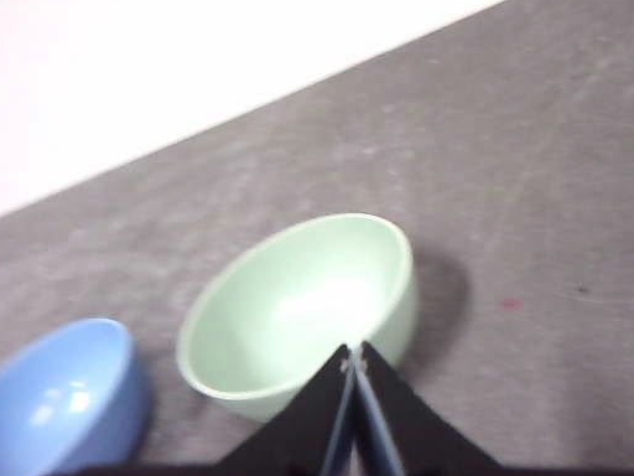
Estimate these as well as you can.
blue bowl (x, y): (42, 414)
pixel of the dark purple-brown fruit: Not in the image
